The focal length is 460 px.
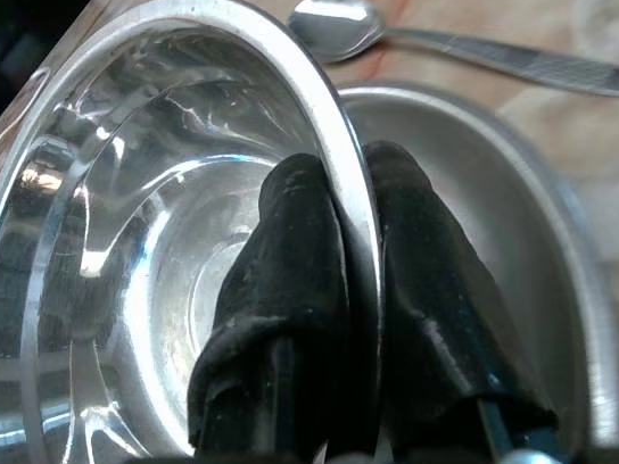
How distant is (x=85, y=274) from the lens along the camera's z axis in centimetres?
15.9

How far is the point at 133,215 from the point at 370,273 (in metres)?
0.115

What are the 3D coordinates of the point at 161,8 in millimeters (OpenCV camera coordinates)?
(-34, -52, 105)

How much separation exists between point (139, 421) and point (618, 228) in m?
0.147

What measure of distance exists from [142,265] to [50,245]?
0.106ft

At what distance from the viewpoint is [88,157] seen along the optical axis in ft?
0.491

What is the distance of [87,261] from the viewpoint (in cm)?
15.9

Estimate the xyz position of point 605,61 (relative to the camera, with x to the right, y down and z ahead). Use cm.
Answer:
(8.7, -5.0, 12.8)

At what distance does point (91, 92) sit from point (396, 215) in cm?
11.3

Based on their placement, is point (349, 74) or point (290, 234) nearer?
point (290, 234)

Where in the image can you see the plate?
(514, 237)

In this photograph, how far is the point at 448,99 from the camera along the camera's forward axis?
13.4 centimetres

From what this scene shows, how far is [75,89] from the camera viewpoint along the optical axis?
5.37 inches

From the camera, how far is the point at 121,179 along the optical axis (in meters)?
0.152

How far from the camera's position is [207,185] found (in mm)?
145

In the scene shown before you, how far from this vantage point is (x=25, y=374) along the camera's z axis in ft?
0.485

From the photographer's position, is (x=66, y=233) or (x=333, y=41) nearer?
(x=66, y=233)

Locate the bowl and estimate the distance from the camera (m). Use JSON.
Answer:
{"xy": [138, 213], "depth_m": 0.155}

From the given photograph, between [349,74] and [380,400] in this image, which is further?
[349,74]
